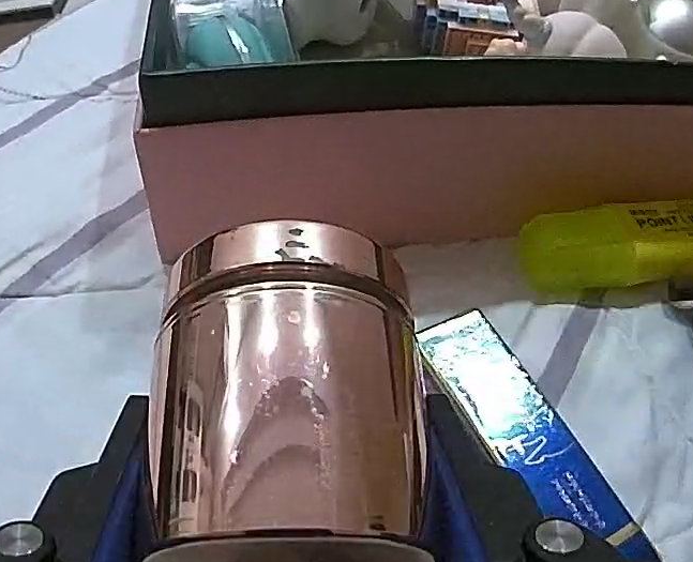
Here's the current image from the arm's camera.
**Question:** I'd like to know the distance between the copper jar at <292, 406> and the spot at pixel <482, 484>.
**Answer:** Approx. 2.9 cm.

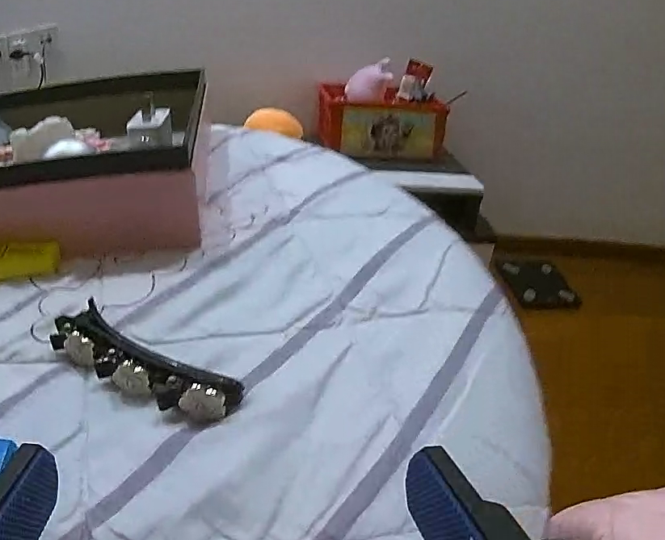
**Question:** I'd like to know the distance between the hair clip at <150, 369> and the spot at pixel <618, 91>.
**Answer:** Approx. 185.2 cm.

